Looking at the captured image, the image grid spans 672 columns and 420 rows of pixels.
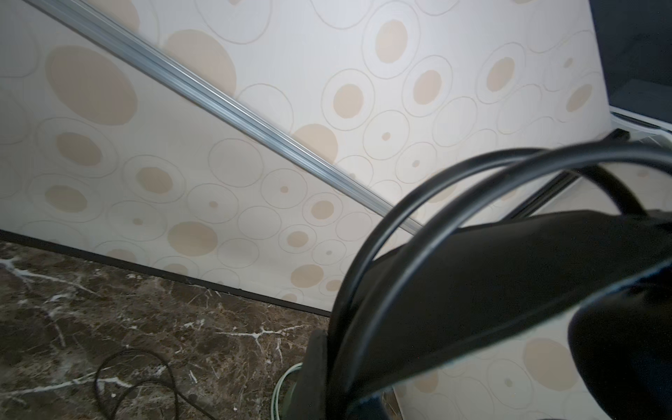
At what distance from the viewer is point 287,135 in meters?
0.45

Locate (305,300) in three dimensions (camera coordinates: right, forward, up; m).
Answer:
(-0.094, 0.795, -0.286)

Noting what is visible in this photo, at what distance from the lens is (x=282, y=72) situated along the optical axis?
39.4 cm

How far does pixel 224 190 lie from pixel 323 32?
0.34 m

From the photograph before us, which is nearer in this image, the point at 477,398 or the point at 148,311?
the point at 148,311

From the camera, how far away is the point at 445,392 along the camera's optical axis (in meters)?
0.73

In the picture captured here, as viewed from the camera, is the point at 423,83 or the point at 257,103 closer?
the point at 257,103

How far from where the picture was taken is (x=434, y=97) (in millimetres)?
473

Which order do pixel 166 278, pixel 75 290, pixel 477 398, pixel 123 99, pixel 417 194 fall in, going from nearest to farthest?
1. pixel 417 194
2. pixel 123 99
3. pixel 75 290
4. pixel 166 278
5. pixel 477 398

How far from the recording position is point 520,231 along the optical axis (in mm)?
83

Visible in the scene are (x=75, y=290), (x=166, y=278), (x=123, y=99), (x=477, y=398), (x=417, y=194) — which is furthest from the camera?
(x=477, y=398)

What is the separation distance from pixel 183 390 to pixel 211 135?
44.8 centimetres

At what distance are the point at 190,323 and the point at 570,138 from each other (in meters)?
1.04

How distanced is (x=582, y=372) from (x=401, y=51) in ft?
1.46

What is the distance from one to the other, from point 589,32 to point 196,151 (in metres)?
0.79

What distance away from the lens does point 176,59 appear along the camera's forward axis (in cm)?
35.5

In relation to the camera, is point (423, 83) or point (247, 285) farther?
point (247, 285)

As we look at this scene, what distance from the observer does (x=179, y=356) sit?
47.1 centimetres

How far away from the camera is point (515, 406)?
602mm

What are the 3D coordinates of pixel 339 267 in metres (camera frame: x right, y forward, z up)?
(0.019, 0.746, -0.172)

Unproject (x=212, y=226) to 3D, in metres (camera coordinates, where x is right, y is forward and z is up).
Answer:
(-0.284, 0.552, -0.036)

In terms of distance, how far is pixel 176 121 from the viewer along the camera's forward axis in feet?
1.34

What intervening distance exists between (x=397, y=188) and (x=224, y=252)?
0.47m
